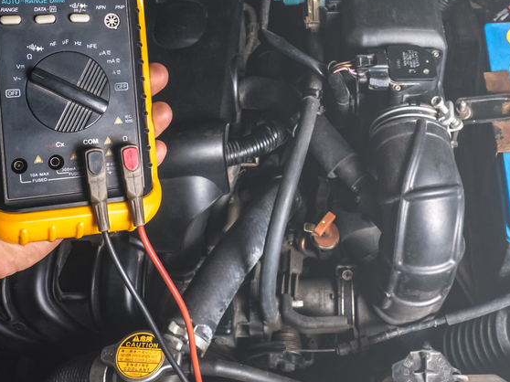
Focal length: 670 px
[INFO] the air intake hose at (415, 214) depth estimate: 63.1 centimetres
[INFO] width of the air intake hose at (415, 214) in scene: 7.9 centimetres
